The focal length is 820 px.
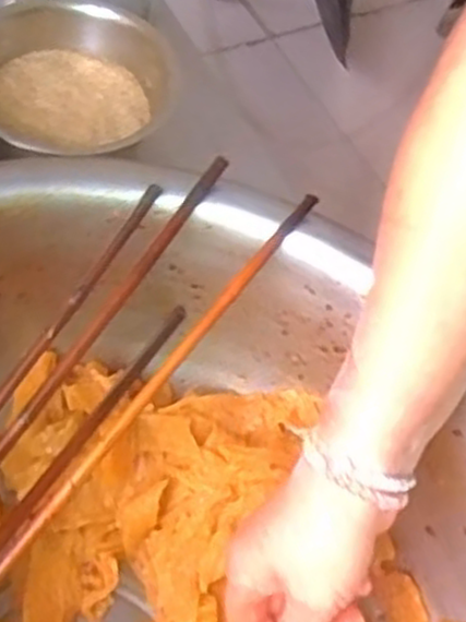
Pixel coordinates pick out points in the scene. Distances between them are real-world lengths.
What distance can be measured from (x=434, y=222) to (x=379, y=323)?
58 mm

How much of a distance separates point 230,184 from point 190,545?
226mm

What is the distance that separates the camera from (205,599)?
53.7 cm

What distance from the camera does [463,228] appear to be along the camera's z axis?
0.41 meters

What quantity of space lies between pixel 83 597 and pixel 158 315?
7.18 inches

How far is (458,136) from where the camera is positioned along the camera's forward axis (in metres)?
0.40

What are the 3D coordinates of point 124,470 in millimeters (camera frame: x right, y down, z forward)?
(-71, 101, 550)

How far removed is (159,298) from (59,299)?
70 mm

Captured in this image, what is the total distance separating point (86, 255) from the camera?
0.54 meters

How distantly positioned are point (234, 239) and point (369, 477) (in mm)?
166

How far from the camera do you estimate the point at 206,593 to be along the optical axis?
538 millimetres

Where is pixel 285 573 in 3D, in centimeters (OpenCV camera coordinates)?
(2.4, 12.8, 44.7)

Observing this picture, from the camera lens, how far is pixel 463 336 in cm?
43.1

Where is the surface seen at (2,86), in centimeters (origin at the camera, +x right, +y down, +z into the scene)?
(-20.1, -19.6, 68.5)

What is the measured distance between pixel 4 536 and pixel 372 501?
21.7cm

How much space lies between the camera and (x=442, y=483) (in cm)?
53.9

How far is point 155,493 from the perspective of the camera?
0.55 metres

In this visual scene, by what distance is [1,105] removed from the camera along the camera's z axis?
2.178 feet
